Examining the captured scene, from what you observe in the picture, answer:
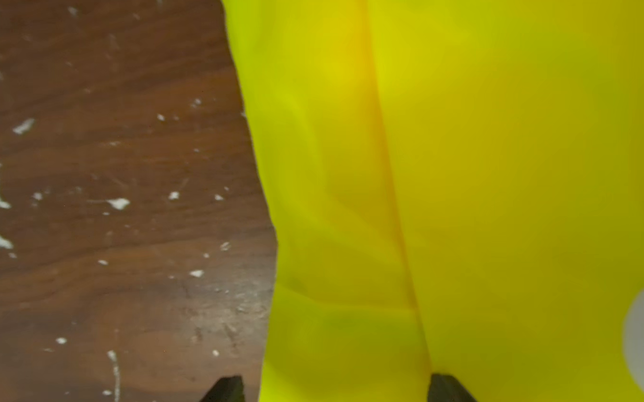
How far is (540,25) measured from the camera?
3.40 inches

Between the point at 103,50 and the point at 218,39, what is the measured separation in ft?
0.139

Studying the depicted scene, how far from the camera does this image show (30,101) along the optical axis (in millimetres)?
119

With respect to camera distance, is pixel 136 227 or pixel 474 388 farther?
pixel 136 227

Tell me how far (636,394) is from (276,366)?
0.336 ft

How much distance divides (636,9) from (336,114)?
0.079 metres

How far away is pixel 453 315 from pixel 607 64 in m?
0.074

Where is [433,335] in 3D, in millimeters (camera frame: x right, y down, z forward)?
(34, 38, 96)

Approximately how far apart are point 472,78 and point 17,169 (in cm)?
16.5

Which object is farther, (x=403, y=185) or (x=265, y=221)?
(x=265, y=221)

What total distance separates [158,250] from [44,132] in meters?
0.059

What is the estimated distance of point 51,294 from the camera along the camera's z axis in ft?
0.431

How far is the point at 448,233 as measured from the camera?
0.094 meters

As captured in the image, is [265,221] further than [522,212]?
Yes

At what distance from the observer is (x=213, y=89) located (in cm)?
11.1

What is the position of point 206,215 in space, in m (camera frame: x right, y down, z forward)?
(-0.043, 0.005, 0.118)

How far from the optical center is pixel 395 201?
9.6cm

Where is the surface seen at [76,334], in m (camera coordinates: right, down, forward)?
(-0.105, 0.054, 0.133)

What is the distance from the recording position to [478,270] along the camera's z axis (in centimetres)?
9.4

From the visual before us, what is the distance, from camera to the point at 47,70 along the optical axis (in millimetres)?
116

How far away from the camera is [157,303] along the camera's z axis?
127 mm
